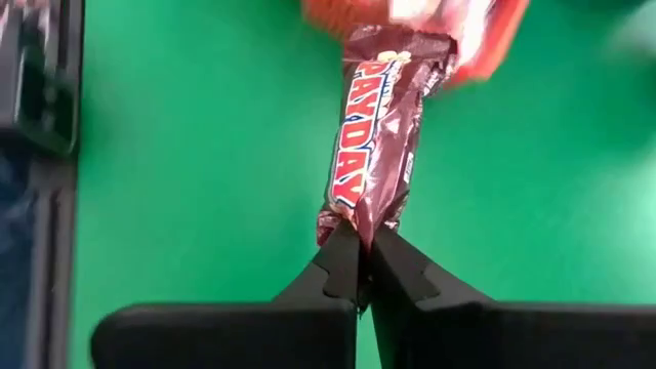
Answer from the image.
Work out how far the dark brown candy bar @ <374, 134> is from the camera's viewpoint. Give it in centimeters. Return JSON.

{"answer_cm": 10.1}

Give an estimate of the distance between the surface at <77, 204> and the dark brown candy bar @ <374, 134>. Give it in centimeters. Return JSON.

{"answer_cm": 19.8}

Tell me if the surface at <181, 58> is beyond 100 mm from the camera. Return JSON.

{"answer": true}

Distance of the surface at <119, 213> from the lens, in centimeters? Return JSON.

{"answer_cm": 20.5}

